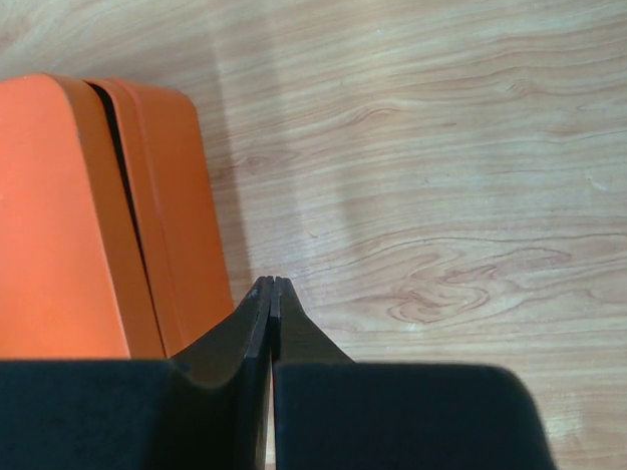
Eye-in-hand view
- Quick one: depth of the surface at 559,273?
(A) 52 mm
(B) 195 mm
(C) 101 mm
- B
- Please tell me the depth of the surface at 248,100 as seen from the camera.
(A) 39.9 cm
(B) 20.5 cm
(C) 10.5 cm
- B
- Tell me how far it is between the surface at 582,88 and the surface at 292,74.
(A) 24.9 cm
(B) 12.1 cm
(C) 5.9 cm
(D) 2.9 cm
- B
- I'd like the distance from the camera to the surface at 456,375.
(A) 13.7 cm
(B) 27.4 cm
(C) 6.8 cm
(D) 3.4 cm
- D
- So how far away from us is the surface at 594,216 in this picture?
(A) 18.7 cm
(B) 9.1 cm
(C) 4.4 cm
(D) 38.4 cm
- A
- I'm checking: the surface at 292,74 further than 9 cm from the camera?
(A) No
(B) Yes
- B
